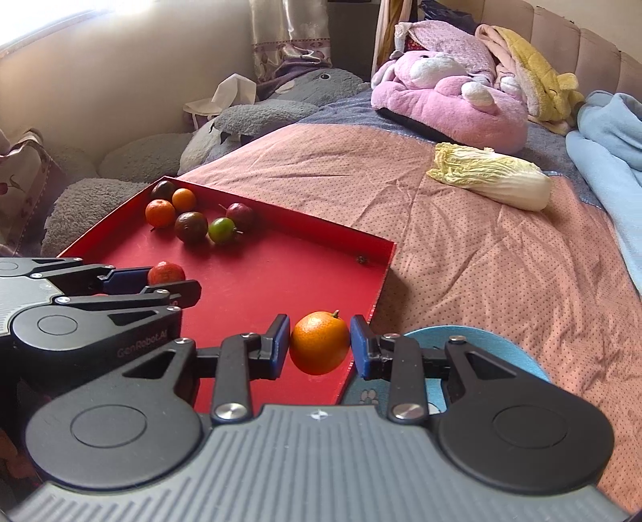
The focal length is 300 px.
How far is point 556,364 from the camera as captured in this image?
0.224 m

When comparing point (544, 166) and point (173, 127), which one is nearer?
point (544, 166)

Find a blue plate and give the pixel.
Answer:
(481, 345)

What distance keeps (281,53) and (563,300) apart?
5.260ft

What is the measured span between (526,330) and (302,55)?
150.1 cm

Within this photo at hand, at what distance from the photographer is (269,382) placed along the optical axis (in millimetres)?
223

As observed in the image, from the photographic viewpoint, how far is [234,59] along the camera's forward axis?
50.04 inches

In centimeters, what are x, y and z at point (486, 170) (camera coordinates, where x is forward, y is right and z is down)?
(40.8, 26.0, -12.8)

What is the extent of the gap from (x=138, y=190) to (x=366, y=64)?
4.140 ft

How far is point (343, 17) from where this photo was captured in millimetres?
1260

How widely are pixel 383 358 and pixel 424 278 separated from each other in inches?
9.06

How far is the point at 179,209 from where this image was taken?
0.367 meters

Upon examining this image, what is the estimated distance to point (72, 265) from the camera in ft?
0.505

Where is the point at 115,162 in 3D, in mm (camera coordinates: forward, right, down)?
(867, -747, -326)

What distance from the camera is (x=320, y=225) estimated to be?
1.090ft

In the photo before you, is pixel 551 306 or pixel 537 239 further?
pixel 537 239

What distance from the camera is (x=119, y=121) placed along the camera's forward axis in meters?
0.936

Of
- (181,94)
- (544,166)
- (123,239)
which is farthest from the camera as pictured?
(181,94)
